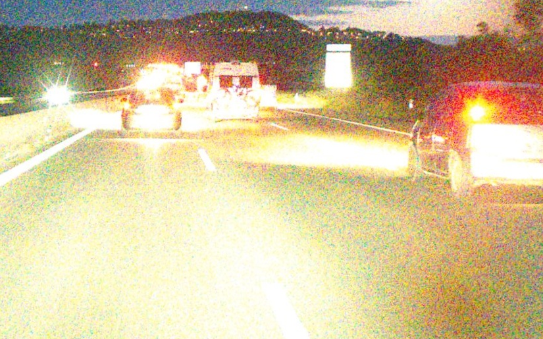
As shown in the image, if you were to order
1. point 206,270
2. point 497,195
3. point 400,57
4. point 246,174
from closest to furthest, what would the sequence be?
point 206,270 < point 497,195 < point 246,174 < point 400,57

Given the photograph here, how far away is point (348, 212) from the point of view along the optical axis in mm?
13629

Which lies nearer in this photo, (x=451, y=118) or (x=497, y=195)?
(x=497, y=195)

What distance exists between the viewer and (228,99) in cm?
4295

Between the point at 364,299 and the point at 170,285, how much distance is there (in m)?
1.51

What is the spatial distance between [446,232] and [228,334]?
550 cm

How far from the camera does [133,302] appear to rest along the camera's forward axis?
760 cm

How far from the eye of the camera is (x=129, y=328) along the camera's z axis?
6.91 meters

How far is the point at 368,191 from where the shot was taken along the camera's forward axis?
1609 centimetres

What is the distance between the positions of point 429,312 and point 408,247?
305cm

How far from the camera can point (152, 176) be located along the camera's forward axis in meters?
18.4

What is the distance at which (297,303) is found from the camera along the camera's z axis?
25.6ft

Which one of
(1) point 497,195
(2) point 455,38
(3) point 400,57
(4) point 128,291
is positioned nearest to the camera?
(4) point 128,291

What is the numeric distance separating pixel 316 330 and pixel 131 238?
426cm

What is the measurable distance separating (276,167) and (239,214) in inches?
304

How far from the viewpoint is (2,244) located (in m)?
10.4

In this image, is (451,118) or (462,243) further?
(451,118)

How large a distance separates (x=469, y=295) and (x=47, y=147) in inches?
766

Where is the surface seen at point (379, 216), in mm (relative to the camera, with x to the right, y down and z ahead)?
(1308, 546, 13190)

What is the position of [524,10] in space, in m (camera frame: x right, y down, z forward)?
(12.04, -7.25, 51.55)

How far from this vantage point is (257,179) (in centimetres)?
1809

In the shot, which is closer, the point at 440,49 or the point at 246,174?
the point at 246,174

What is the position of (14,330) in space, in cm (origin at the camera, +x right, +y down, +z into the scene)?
(-164, 98, 678)
